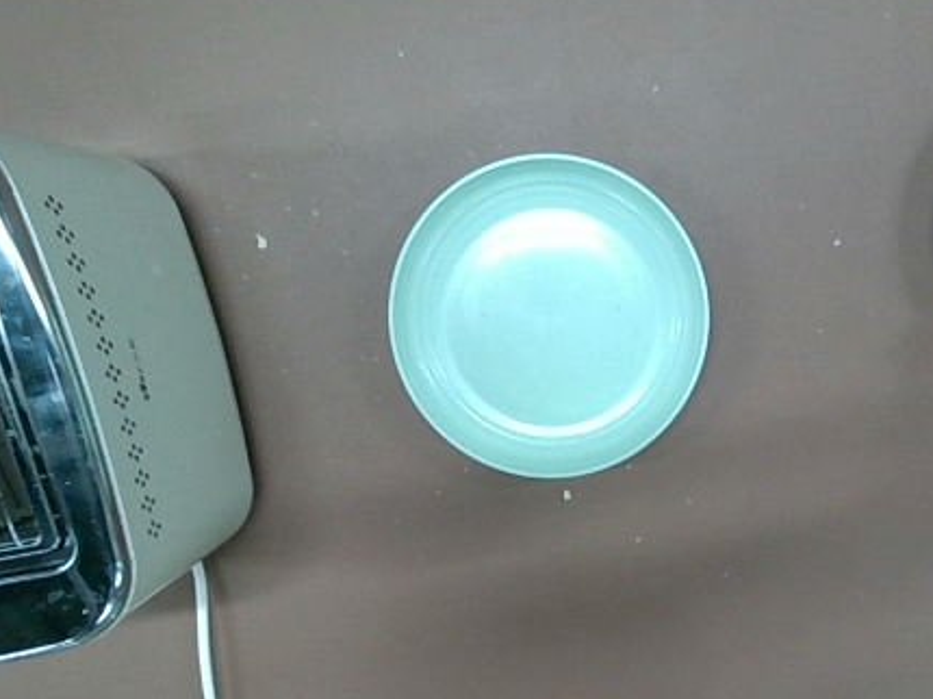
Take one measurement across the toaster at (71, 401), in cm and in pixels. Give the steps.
Actual span ≈ 24.7 cm
Edge pixels: (71, 148), (71, 643)
Apparent span = 643 − 148 = 495 px
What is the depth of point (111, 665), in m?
0.591
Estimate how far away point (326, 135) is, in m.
0.515
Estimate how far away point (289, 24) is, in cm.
50.0
